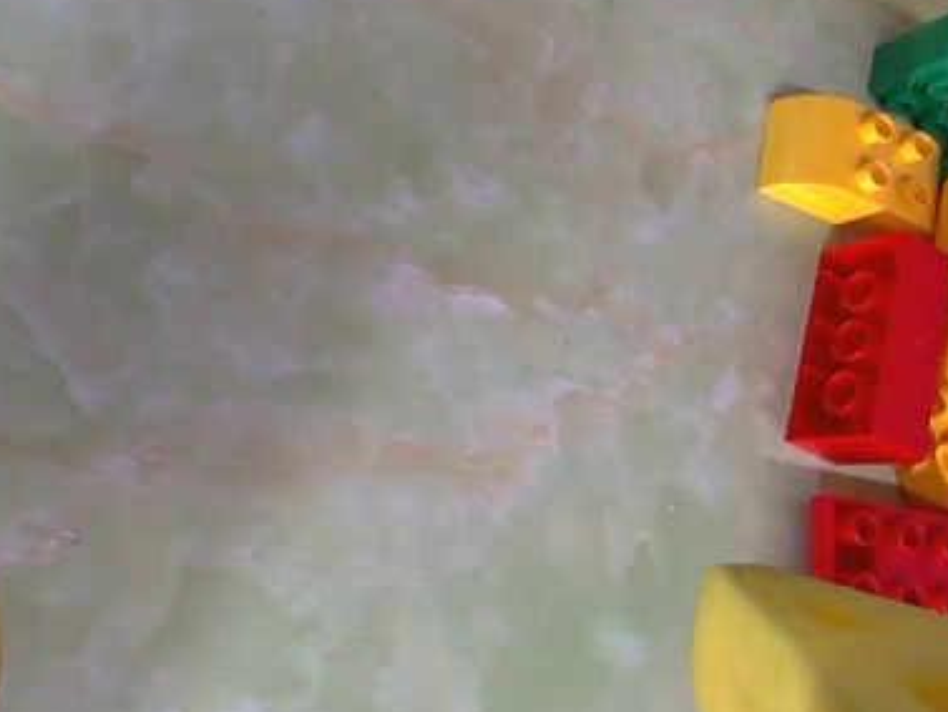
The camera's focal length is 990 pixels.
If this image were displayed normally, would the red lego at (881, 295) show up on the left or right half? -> right
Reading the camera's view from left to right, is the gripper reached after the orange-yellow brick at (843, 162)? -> no
